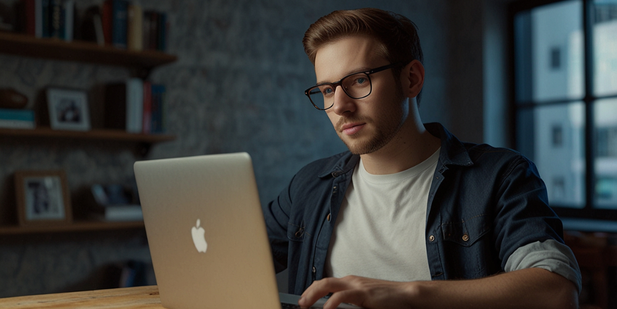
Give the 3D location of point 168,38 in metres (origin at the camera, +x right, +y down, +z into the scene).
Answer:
(-0.79, -0.66, 2.85)

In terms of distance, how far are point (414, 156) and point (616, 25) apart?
108 inches

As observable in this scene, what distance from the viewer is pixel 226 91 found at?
3039 mm

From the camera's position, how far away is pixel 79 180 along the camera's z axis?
8.44 ft

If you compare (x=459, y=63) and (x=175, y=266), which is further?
(x=459, y=63)

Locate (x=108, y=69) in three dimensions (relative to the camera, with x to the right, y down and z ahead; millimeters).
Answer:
(-1059, -450, 2664)

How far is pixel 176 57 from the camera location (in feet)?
8.36

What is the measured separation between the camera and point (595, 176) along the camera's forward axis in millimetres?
3463

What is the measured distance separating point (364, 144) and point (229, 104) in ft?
6.02

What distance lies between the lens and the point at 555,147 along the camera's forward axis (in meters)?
3.66

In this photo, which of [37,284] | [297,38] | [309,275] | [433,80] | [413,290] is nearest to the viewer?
[413,290]

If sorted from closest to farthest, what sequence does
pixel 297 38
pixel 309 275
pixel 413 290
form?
pixel 413 290, pixel 309 275, pixel 297 38

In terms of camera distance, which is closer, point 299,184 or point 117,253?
point 299,184

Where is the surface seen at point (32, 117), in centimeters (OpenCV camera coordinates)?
(-127, -17, 231)

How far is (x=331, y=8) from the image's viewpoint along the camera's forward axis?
3.47 metres

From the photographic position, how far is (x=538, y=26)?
3.79m

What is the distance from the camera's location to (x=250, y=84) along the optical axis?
3.13m

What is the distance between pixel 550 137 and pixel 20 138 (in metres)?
3.43

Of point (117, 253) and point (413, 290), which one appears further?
point (117, 253)

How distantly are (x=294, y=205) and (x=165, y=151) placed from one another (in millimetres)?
1501

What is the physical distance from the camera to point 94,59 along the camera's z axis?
2547mm

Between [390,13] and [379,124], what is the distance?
0.34 metres

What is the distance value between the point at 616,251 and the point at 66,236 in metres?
2.43
